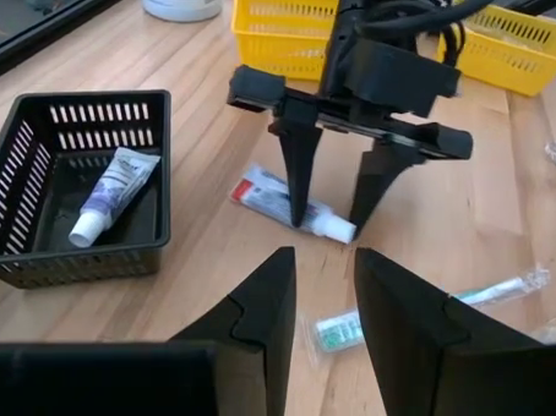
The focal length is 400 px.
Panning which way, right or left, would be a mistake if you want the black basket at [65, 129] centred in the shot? right
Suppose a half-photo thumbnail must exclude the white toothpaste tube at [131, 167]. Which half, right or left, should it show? right
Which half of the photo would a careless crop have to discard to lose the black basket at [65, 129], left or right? left
